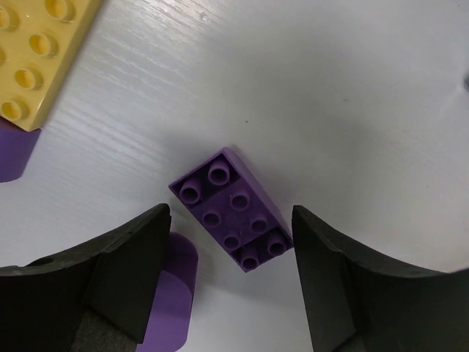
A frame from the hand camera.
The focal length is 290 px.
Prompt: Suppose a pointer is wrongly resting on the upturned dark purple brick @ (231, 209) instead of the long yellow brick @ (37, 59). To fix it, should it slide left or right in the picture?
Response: Left

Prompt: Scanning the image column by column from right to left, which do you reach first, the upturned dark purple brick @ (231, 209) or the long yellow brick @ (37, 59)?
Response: The upturned dark purple brick

